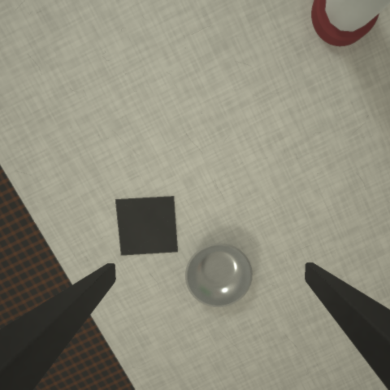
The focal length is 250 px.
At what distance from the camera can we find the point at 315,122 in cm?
37.4

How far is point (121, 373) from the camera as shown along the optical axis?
144.6cm

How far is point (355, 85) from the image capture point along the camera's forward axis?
0.365 m

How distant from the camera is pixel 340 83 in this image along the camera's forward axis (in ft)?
1.198

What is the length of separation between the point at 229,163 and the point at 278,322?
0.275 metres

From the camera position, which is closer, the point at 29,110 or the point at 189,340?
the point at 29,110

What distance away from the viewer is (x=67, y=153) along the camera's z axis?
15.43 inches

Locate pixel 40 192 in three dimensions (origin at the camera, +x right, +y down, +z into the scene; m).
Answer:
(-0.232, -0.004, 0.401)

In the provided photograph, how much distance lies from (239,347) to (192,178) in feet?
0.964

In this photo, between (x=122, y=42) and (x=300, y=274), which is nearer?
(x=122, y=42)

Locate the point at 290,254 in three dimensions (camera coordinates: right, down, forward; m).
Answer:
(0.154, 0.096, 0.400)

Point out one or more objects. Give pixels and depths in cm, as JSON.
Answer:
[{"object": "bowl", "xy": [219, 274], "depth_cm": 40.4}, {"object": "tile", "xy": [146, 225], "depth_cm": 40.0}]

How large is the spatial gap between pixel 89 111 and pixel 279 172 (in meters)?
0.297

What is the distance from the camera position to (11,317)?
55.93 inches

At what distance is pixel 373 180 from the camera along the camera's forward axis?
0.381 meters

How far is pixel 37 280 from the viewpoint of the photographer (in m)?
1.390

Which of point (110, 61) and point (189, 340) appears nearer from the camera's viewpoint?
point (110, 61)

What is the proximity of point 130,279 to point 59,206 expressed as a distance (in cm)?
15.7
